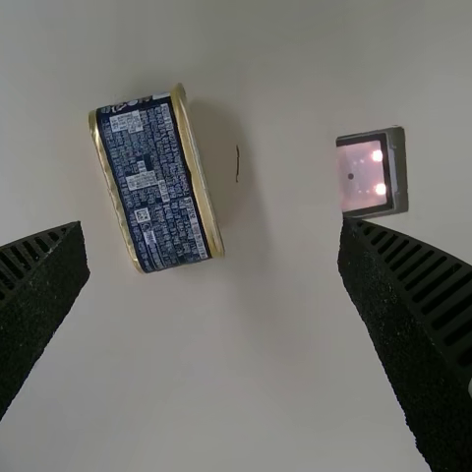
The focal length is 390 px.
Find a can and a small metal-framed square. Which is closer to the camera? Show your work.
Can: pixel (147, 151), depth ≈ 19.6 cm
Small metal-framed square: pixel (372, 157), depth ≈ 27.0 cm
Depths: 19.6 < 27.0
Answer: can
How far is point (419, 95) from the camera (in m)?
0.266
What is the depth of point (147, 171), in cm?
19.8
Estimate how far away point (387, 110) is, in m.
0.264
